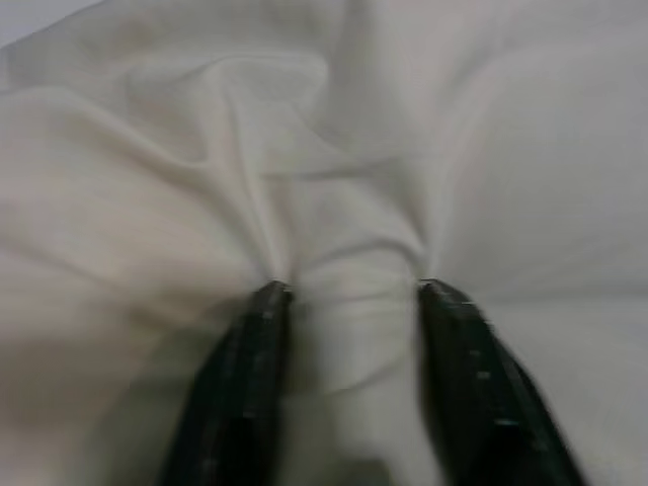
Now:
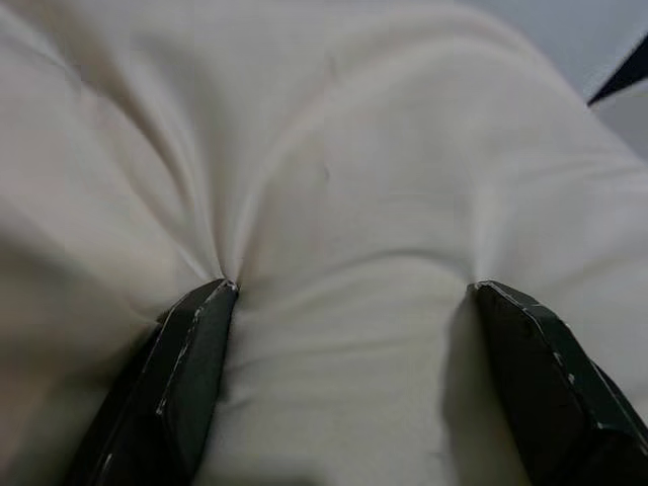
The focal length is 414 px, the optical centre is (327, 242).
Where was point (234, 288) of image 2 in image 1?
moved
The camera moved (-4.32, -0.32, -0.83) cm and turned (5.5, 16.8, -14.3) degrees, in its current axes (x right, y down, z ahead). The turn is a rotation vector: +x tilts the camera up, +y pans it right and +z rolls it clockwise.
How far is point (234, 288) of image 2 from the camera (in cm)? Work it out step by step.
Same point in image 1: it moved, so can't triangulate
Estimated depth ≈ 10.2 cm
